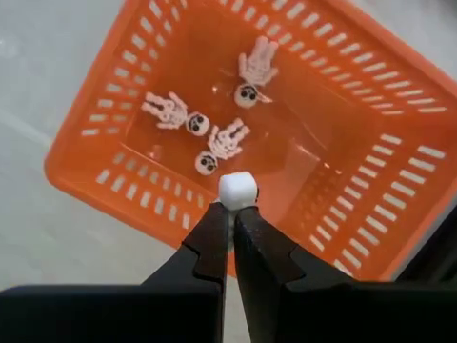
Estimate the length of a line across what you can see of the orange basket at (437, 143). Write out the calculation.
Actual size: about 15.1 cm
Opposite edges: (103, 43), (438, 215)
Apparent size = sqrt((438 - 103)^2 + (215 - 43)^2) = 377 px
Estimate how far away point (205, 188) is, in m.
0.176
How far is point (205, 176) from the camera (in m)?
0.173
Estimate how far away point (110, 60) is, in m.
0.112
